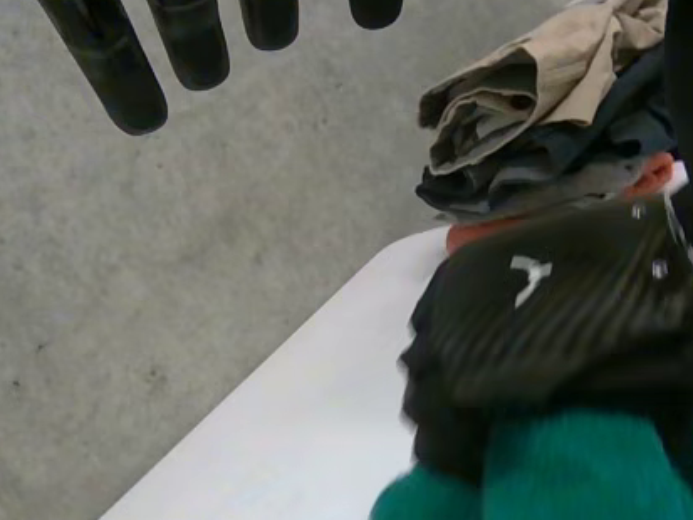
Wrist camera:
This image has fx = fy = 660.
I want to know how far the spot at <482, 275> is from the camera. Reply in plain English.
Depth: 25.0 centimeters.
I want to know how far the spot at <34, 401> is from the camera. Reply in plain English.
Depth: 63.3 centimeters.
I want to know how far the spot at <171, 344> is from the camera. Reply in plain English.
Depth: 74.3 centimeters.
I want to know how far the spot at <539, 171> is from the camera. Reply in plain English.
Depth: 58.3 centimeters.
